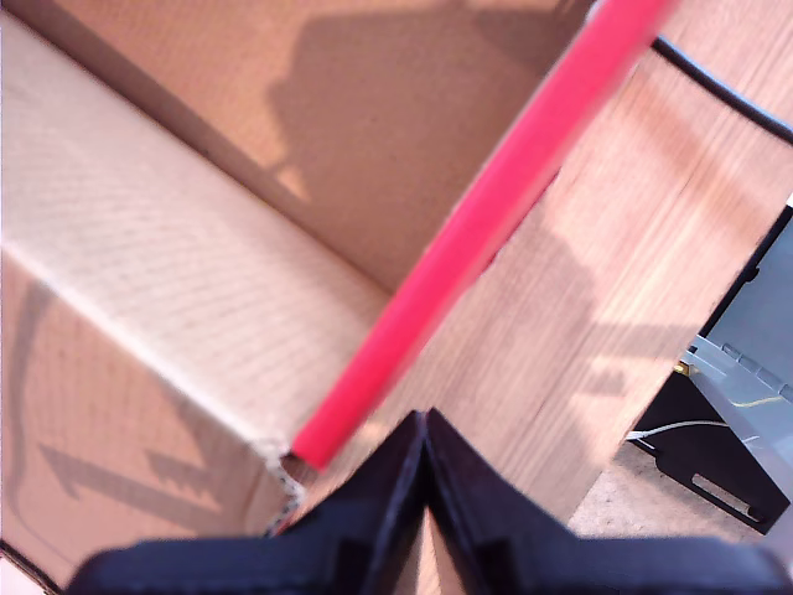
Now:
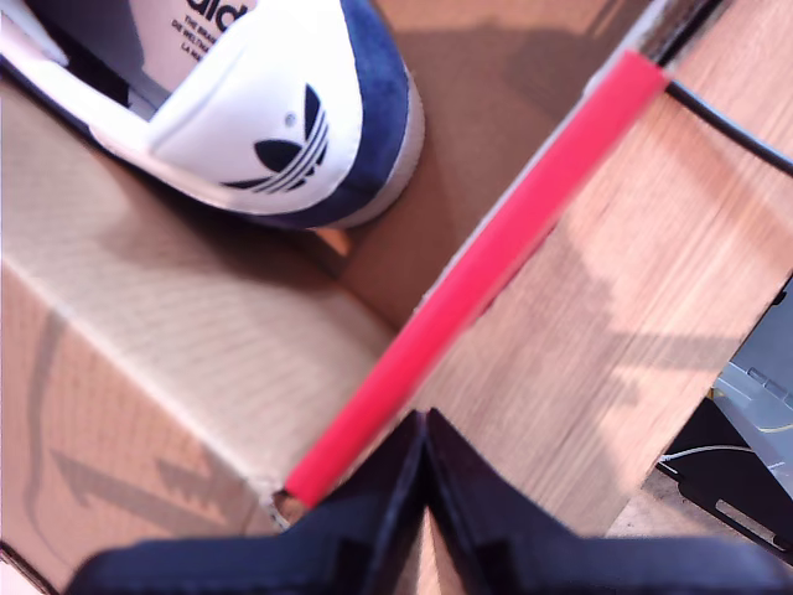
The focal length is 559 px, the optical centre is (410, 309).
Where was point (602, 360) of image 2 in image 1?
[574, 332]
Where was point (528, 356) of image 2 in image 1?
[501, 330]
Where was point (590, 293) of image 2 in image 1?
[561, 264]
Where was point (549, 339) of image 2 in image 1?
[521, 312]
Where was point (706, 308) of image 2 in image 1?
[677, 277]
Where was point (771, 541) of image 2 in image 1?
[746, 512]
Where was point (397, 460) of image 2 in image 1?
on the gripper
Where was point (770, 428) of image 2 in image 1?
[744, 403]
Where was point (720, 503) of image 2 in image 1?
[696, 477]
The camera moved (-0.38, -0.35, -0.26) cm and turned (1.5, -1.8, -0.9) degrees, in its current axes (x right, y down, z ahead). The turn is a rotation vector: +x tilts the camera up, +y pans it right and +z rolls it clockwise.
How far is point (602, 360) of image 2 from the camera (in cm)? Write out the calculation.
In image 1: (574, 332)
Lens distortion: small
Corrected for the turn = (574, 332) rotated by (-1.5, 1.8, 0.9) degrees = (593, 350)
Parallax in y = 350 - 360 = -10 px
Pixels from centre = 350 - 309 = 41 px
Depth = (focal length · move down - pixels from centre · move ahead) / parallax = (559 · (-0.35) - 41 · (-0.26)) / (-10) = (-195.65 - (-10.66)) / (-10) = -184.99 / (-10) = 18.5 cm
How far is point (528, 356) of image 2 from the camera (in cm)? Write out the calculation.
In image 1: (501, 330)
Lens distortion: small
Corrected for the turn = (501, 330) rotated by (-1.5, 1.8, 0.9) degrees = (519, 346)
Parallax in y = 346 - 356 = -10 px
Pixels from centre = 346 - 309 = 37 px
Depth = (focal length · move down - pixels from centre · move ahead) / parallax = (559 · (-0.35) - 37 · (-0.26)) / (-10) = (-195.65 - (-9.62)) / (-10) = -186.03 / (-10) = 18.6 cm
